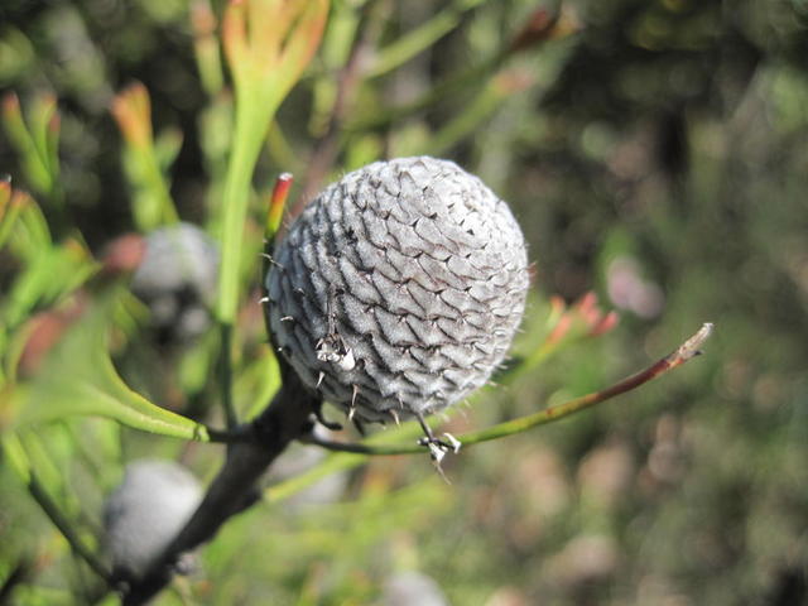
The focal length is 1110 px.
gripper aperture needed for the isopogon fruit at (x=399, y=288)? 1.8 cm
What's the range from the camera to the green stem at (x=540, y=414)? 7.5 cm
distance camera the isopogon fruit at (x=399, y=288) 7.4 cm
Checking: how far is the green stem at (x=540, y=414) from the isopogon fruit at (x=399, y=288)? 1.3 cm
